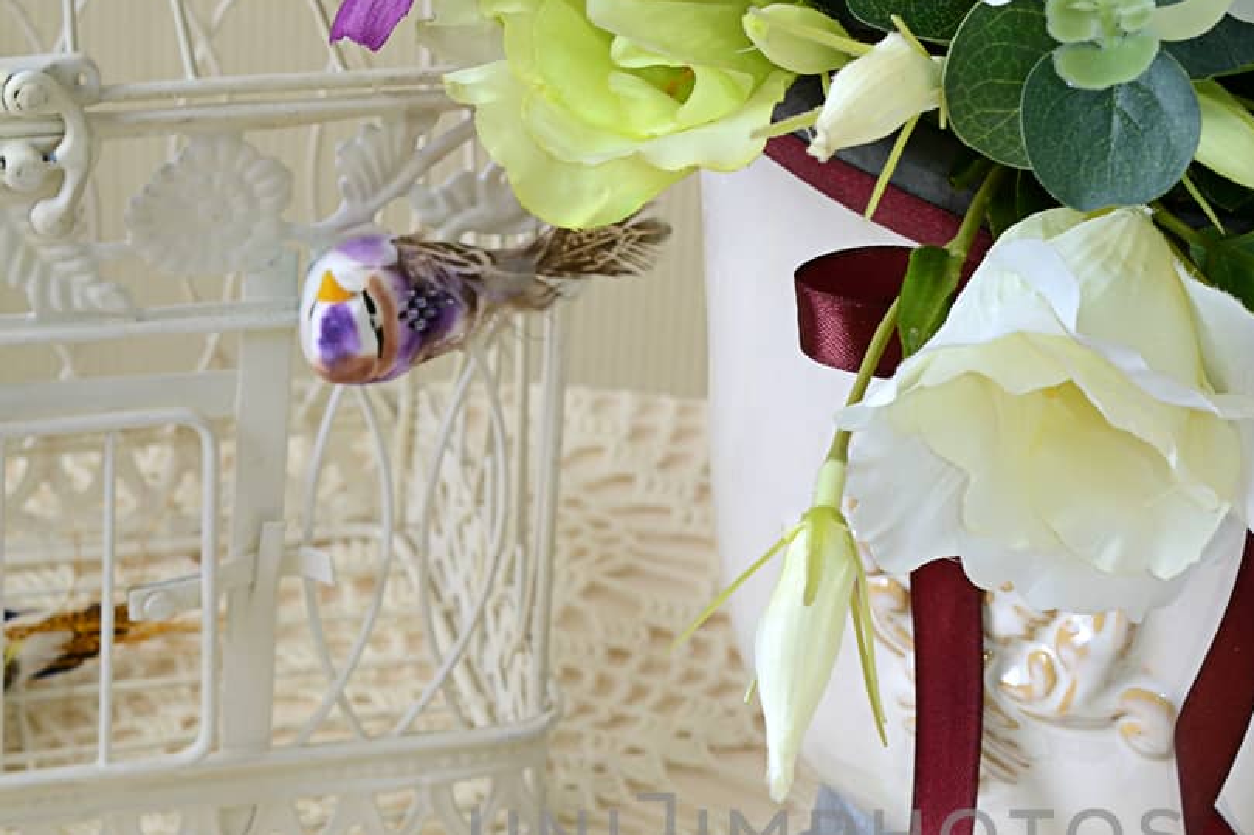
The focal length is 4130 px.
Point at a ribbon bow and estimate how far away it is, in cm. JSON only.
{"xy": [1237, 666], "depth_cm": 75.1}
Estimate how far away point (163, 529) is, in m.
0.997
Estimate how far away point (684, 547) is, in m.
1.050
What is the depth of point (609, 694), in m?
0.995
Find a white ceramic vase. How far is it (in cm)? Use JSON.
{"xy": [1115, 683], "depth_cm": 77.8}
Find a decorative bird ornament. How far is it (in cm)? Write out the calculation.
Position in the image: (445, 292)
Opposite edges: (298, 329), (665, 233)
Size in the image = sqrt((665 - 298)**2 + (329 - 233)**2) = 379 px
Actual size ~ 7.6 cm
Distance = focal length * actual size / size in the image = 4130 * 7.6 / 379 = 82.8 cm
